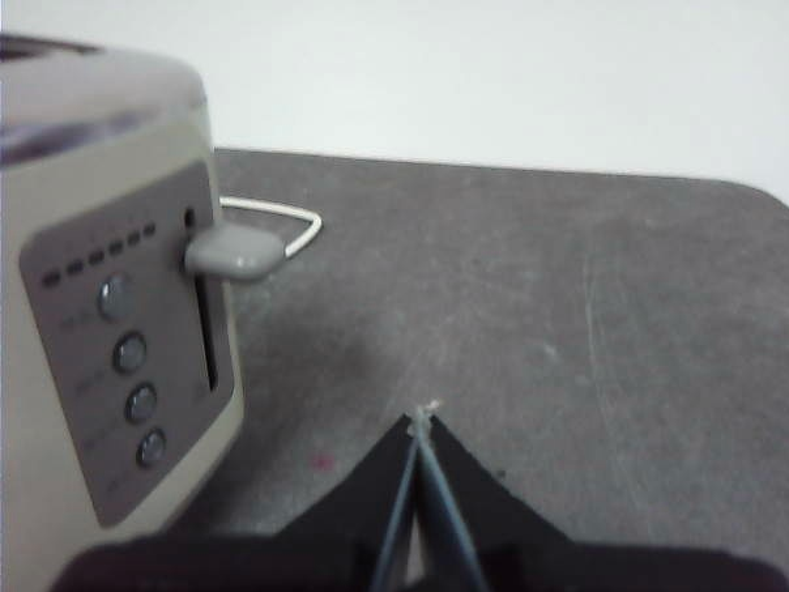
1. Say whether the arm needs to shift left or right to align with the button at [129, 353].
The answer is left.
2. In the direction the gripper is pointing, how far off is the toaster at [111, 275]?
That'd be 5.1 cm.
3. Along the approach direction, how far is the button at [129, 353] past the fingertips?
5.6 cm forward.
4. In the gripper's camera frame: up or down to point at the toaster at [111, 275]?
Up, in the image.
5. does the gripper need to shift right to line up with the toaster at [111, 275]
nope
